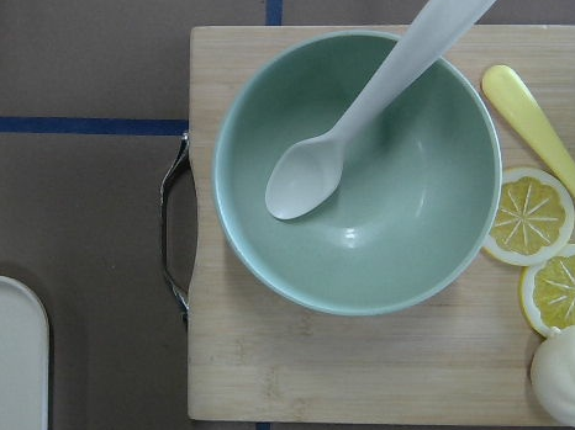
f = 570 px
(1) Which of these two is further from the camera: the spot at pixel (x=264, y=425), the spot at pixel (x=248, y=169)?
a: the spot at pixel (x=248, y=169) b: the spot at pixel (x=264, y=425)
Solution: b
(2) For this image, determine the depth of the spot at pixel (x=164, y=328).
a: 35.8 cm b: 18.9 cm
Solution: a
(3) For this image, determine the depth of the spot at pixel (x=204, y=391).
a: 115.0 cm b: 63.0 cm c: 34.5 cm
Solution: c
